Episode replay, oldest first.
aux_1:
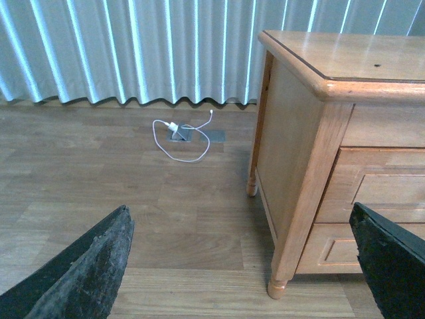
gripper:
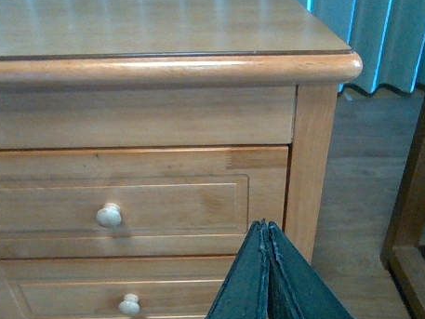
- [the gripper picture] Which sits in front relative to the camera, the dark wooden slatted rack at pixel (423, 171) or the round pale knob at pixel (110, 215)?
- the round pale knob
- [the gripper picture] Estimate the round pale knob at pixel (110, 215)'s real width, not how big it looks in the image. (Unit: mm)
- 25 millimetres
